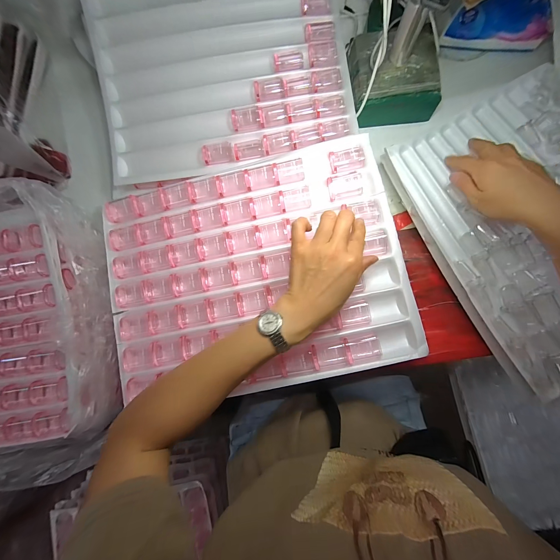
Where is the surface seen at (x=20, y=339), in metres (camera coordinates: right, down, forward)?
(-0.365, 0.084, 0.355)

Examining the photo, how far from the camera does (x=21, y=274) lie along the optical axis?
0.345 meters

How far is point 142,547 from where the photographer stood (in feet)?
0.554

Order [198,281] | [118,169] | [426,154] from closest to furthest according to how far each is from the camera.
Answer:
[198,281], [426,154], [118,169]

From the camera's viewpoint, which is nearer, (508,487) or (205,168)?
(205,168)

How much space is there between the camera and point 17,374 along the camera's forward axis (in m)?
0.352

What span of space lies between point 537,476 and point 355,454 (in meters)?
0.624

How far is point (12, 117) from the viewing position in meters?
0.408

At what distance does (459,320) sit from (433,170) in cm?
22.0

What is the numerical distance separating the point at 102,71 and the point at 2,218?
279mm

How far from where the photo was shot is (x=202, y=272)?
33.9 centimetres

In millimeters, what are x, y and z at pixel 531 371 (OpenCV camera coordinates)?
(311, 113, 312)

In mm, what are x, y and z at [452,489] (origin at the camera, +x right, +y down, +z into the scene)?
(159, 193, 232)

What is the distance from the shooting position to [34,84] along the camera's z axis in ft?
1.499

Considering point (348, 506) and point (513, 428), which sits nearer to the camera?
point (348, 506)

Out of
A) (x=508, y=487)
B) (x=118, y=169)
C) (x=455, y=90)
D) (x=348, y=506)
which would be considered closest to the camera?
(x=348, y=506)

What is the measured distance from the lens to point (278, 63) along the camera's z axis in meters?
0.394

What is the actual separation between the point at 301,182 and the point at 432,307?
0.269 metres

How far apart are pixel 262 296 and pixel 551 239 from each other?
313 mm

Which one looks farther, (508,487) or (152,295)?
(508,487)

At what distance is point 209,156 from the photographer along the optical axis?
1.307 feet

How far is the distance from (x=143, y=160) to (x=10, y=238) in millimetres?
222

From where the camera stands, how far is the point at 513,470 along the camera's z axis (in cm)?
58.6
